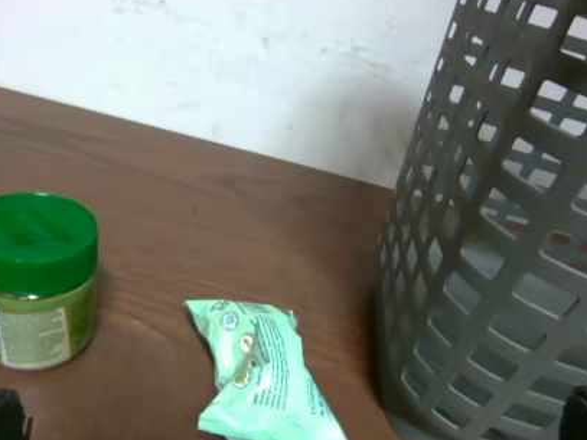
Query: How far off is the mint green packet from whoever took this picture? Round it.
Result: around 25 cm
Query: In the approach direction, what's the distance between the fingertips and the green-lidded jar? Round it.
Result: around 13 cm
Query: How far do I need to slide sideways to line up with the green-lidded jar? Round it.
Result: left by 11 cm
